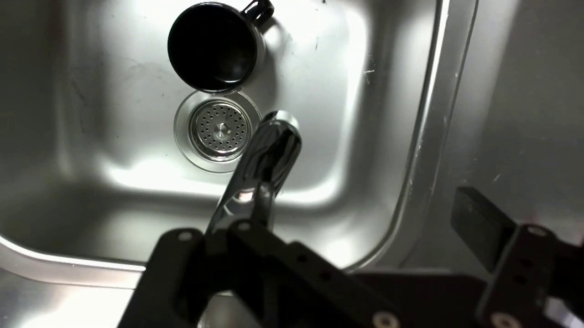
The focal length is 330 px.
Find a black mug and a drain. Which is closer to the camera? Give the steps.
Black mug: pixel (216, 40), depth: about 38.2 cm
Drain: pixel (220, 120), depth: about 46.6 cm
Depths: 38.2 < 46.6
Closer to the camera: black mug
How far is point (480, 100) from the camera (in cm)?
42.7
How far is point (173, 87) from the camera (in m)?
0.45
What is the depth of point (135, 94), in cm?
45.0
